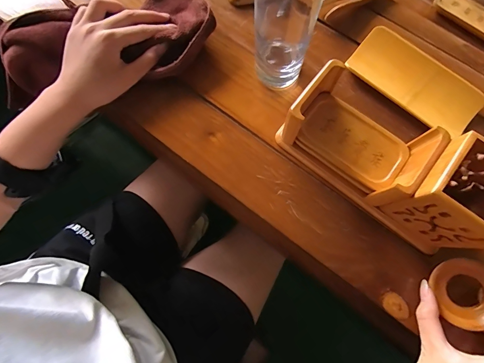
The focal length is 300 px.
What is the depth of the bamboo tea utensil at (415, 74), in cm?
35.2
